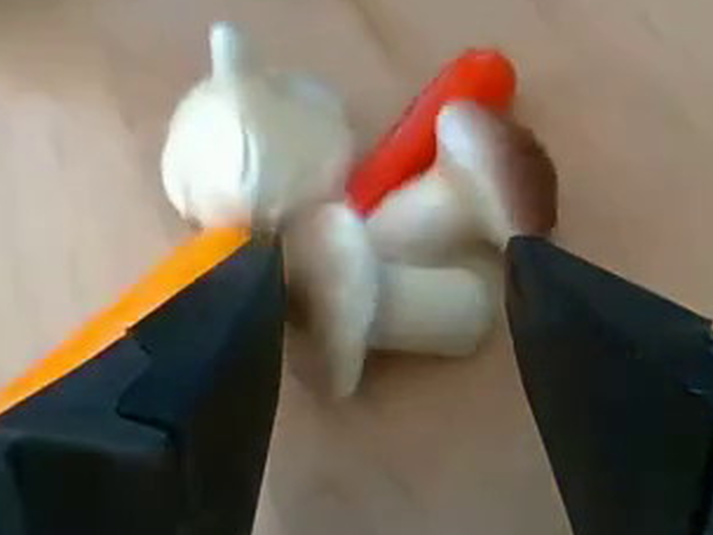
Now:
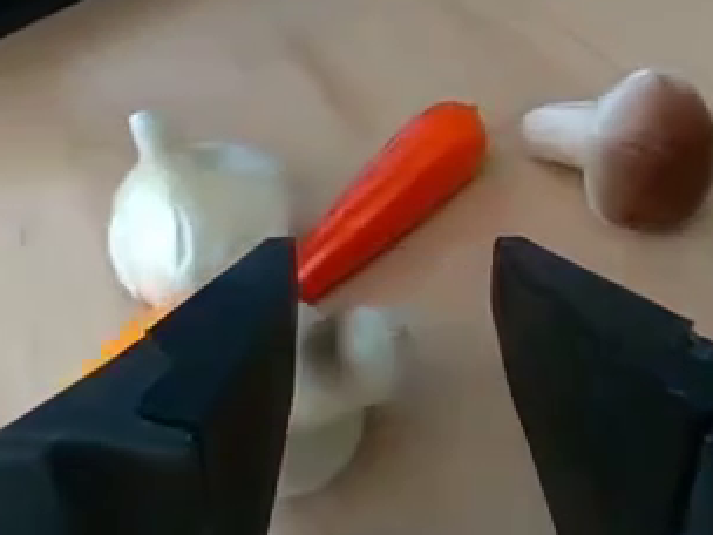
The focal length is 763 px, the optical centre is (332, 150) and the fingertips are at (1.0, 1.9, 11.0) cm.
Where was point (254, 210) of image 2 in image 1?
[317, 139]
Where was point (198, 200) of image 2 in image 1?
[266, 123]
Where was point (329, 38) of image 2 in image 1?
out of view
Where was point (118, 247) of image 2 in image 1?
[173, 163]
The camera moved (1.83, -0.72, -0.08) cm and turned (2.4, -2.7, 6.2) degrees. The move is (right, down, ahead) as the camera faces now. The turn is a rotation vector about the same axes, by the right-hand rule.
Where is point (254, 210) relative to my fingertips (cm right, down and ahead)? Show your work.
Same point in image 1: (317, 139)
Lens distortion: small
Corrected for the turn = (317, 139) rotated by (-2.4, 2.7, -6.2) degrees = (354, 171)
Parallax in x = 354 - 254 = 100 px
Pixels from centre = 354 - 332 = 22 px
Depth = (focal length * move right - pixels from centre * move ahead) / parallax = (763 * 1.83 - 22 * (-0.08)) / 100 = (1396.29 - (-1.76)) / 100 = 1398.05 / 100 = 14.0 cm
Right of the camera = (x - centre x) * depth / focal length = (254 - 332) * 14.0 / 763 = -1.4 cm
Down from the camera = (y - centre y) * depth / focal length = (210 - 150) * 14.0 / 763 = 1.1 cm
Offset = (right, down, depth) - fingertips = (-1.4, 1.1, 14.0) - (1.0, 1.9, 11.0) = (-2.4, -0.8, 3.0) cm
Between the fingers? no
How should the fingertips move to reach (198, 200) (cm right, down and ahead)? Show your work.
Same point in image 1: (266, 123)
Lens distortion: small
Corrected for the turn = (266, 123) rotated by (-2.4, 2.7, -6.2) degrees = (301, 160)
Parallax in x = 301 - 198 = 103 px
Pixels from centre = 301 - 332 = -31 px
Depth = (focal length * move right - pixels from centre * move ahead) / parallax = (763 * 1.83 - (-31) * (-0.08)) / 103 = (1396.29 - 2.48) / 103 = 1393.81 / 103 = 13.5 cm
Right of the camera = (x - centre x) * depth / focal length = (198 - 332) * 13.5 / 763 = -2.4 cm
Down from the camera = (y - centre y) * depth / focal length = (200 - 150) * 13.5 / 763 = 0.9 cm
Offset = (right, down, depth) - fingertips = (-2.4, 0.9, 13.5) - (1.0, 1.9, 11.0) = (-3.4, -1.0, 2.5) cm
Between the fingers? no
